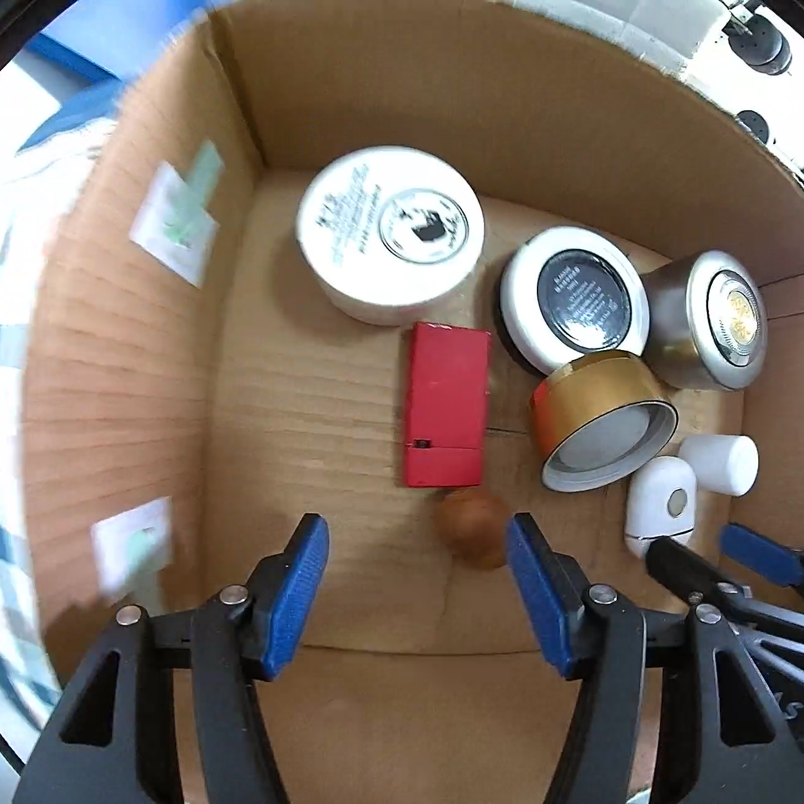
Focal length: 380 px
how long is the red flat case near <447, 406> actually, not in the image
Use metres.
Approx. 0.07 metres.
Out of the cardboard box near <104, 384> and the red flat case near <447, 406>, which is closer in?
The cardboard box.
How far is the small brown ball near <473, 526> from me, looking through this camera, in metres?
Approx. 0.15 metres.
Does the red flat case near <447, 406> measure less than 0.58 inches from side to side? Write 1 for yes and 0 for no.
0
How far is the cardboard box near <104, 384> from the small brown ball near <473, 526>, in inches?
Approx. 5 inches.
